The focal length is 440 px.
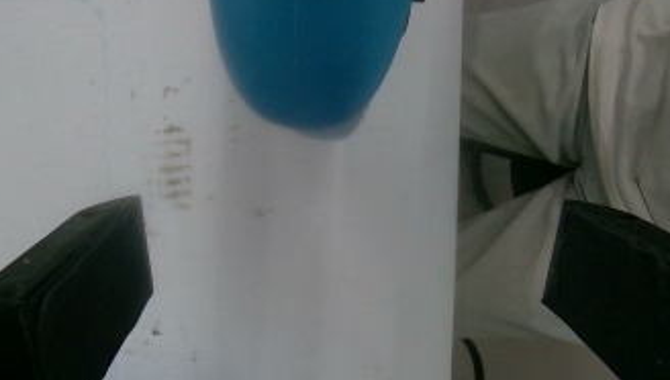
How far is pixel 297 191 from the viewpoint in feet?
1.22

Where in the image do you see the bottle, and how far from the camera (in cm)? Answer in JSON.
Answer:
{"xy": [309, 37], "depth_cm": 10.7}

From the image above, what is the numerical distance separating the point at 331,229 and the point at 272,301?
8.0 cm

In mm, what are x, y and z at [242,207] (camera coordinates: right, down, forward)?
(-80, 15, 374)

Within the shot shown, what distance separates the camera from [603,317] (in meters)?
0.08

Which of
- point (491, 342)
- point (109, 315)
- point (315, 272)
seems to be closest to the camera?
point (109, 315)

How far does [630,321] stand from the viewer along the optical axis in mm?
77

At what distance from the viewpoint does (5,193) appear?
384 mm

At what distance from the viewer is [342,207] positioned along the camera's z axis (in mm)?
370

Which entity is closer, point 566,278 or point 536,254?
point 566,278

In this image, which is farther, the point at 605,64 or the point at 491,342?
the point at 491,342

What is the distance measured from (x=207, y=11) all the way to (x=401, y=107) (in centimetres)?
18.2

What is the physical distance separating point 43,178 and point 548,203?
0.52m

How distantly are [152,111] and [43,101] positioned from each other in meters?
0.10

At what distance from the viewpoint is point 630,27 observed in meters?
0.44

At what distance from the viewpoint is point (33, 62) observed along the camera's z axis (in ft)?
1.24

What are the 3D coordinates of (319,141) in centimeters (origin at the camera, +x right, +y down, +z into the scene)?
(-1.4, -4.0, 37.0)

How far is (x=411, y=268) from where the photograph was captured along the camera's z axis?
0.37 meters
